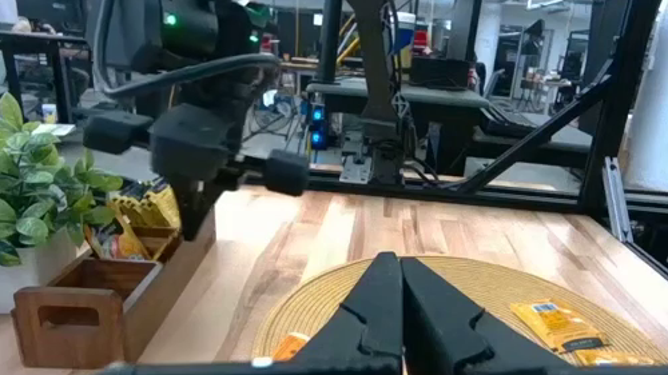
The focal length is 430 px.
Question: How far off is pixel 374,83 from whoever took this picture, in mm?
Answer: It's roughly 666 mm from the lens.

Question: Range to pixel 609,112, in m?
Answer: Roughly 0.671 m.

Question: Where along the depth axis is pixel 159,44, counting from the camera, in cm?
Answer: Maybe 29.6 cm.

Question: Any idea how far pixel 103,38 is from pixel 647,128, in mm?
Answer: Around 4475 mm, point to point.

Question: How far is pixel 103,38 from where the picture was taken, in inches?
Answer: It's 11.9 in away.

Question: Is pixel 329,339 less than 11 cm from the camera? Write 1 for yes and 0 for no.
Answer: 1

